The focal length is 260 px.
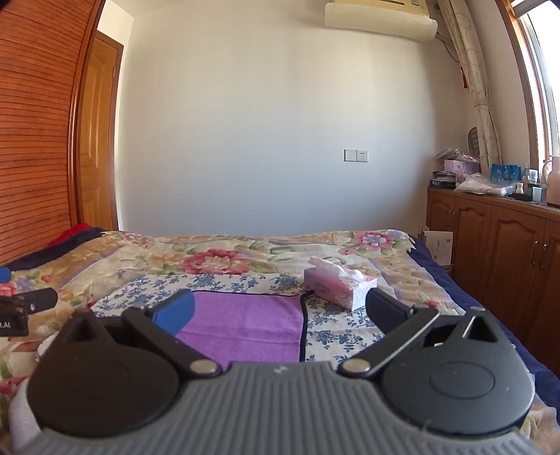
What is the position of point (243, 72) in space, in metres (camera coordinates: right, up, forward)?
(-0.284, 1.172, 1.675)

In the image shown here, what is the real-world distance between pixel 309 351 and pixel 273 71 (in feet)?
6.124

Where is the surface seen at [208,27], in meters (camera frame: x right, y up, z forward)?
(-0.595, 1.653, 1.585)

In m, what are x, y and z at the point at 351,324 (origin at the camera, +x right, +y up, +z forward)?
(0.137, -0.187, 0.471)

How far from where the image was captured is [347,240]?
42.49 inches

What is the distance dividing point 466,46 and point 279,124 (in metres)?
1.569

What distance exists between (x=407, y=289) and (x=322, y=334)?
343 millimetres

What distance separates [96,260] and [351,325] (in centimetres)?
87.6

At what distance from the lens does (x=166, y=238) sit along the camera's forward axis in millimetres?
1154

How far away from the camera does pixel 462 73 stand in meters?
1.464

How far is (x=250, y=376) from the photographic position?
2.14 inches

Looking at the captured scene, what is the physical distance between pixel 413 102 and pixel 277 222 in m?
1.438

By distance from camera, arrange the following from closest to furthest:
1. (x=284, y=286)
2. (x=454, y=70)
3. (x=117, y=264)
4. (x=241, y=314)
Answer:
1. (x=241, y=314)
2. (x=284, y=286)
3. (x=117, y=264)
4. (x=454, y=70)

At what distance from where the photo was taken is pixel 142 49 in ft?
5.382

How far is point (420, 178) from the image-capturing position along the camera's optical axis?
177.0 cm

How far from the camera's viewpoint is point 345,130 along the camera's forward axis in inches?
68.51

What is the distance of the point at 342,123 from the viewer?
1.730 meters

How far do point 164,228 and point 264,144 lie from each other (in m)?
1.049

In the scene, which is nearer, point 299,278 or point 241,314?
point 241,314

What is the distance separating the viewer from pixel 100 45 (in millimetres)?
1322

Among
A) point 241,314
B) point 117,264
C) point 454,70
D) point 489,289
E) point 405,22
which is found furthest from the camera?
point 454,70

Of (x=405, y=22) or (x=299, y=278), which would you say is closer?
(x=299, y=278)

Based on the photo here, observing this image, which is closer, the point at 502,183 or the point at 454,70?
the point at 502,183
